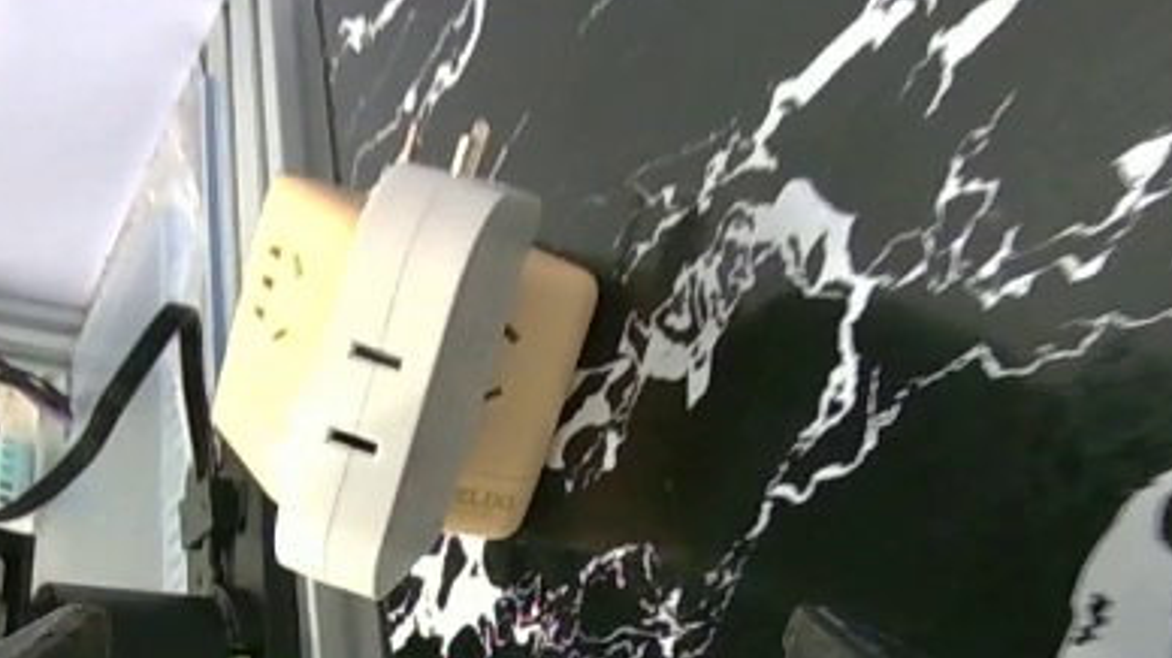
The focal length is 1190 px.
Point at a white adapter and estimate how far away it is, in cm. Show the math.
Position in the image: (388, 408)
Edge pixels: (331, 584), (460, 179)
Span in the image = √((460 - 331)² + (584 - 179)²) = 425 px
Real span ≈ 6.2 cm
Depth = focal length × real span / span in the image = 1190 × 6.2 / 425 = 17.4 cm
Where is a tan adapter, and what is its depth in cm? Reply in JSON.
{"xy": [306, 227], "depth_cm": 22.3}
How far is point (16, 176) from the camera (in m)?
0.586
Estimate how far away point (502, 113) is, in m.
0.282
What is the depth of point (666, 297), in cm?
21.8
